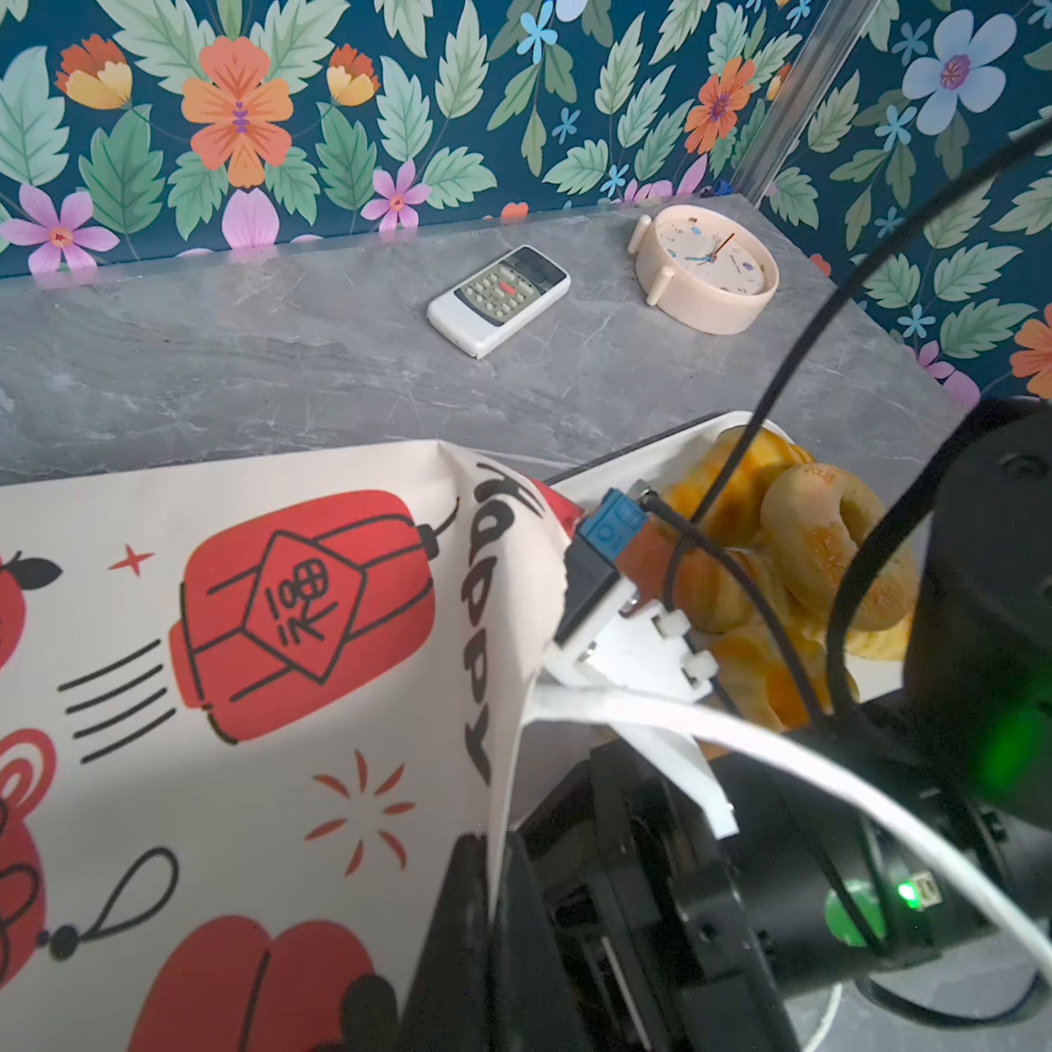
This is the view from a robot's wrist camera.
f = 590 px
**Along the camera's axes, how far is it from the cream alarm clock located at (705, 265) to the white remote located at (483, 312) in each of left/right, up/down and forward/back? Give it in metres. Positive means right and up and forward. Answer in JSON.**
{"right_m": -0.197, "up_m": -0.071, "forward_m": -0.087}

**Would a finger opening of 0.028 metres be wide enough for the white remote located at (483, 312)? Answer in JSON.**
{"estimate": false}

